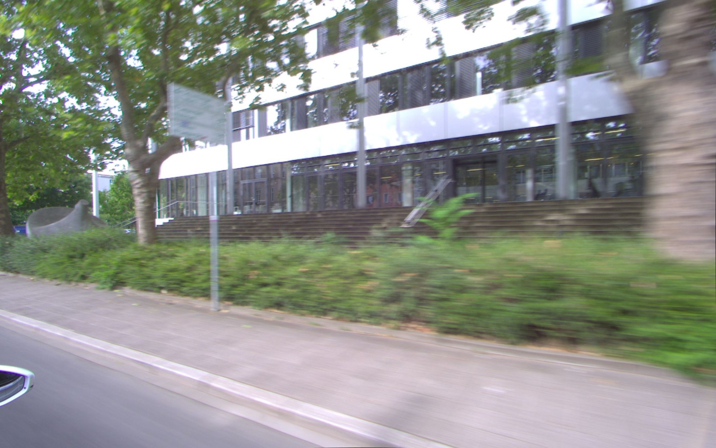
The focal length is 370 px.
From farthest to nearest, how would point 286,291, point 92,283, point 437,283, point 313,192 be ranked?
1. point 313,192
2. point 92,283
3. point 286,291
4. point 437,283

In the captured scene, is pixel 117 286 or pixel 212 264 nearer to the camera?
pixel 212 264

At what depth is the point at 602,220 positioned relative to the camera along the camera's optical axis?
9.77 metres

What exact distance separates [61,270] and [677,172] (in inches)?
494

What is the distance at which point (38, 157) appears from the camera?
1552cm

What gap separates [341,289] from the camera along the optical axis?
539 cm

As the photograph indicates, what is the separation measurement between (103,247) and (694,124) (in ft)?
40.9

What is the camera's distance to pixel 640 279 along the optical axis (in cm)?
345

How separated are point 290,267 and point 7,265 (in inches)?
454

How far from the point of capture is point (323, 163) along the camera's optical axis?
2154 cm

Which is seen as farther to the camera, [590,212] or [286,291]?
[590,212]

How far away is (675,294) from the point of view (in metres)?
3.32

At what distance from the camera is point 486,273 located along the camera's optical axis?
4.33 m

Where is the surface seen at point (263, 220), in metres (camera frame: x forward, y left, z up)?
(17.31, 4.50, 0.46)

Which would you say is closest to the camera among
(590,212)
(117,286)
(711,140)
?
(711,140)

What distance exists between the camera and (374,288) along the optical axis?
5106mm

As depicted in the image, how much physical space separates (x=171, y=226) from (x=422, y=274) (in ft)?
63.5

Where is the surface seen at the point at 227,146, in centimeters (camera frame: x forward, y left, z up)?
(641, 229, 142)

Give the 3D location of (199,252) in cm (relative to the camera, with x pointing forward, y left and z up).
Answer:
(788, 342, -46)

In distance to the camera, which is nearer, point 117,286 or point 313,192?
point 117,286

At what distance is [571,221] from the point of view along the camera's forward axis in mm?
10151

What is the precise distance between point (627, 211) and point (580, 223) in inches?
51.6

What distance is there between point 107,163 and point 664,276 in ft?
67.3
